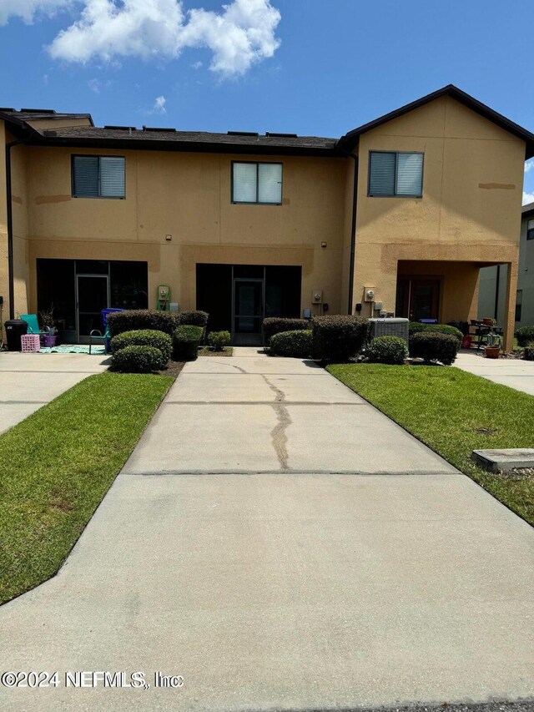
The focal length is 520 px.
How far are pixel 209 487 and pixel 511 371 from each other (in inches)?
385

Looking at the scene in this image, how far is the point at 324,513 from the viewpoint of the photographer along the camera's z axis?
14.3ft

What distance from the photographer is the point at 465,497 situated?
4.73 metres

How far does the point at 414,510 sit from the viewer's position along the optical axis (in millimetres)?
4453

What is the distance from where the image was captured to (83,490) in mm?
4598

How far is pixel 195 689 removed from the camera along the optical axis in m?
2.46

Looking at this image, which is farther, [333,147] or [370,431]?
[333,147]

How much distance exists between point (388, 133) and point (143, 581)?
15.6 meters

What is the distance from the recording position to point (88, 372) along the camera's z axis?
10852 mm

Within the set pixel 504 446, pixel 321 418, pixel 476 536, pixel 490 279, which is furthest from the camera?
pixel 490 279

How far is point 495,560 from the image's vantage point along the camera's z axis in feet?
12.0

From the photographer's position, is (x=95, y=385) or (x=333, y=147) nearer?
(x=95, y=385)

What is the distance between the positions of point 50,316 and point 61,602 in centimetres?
1472

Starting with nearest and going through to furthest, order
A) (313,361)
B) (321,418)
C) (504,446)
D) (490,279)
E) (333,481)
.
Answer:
(333,481), (504,446), (321,418), (313,361), (490,279)

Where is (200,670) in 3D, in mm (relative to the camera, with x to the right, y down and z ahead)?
(-326, 1546, 2570)

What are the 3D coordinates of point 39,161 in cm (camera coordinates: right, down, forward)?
(-717, -613, 1650)

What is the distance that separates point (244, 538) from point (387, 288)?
528 inches

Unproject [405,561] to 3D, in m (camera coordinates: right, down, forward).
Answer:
(0.96, 1.42, 3.62)

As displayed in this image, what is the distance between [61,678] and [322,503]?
2532 mm

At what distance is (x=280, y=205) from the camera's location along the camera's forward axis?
56.4 feet

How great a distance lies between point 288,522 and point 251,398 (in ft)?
15.0

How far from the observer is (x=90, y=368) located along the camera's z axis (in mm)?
11477

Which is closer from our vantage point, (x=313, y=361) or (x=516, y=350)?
(x=313, y=361)
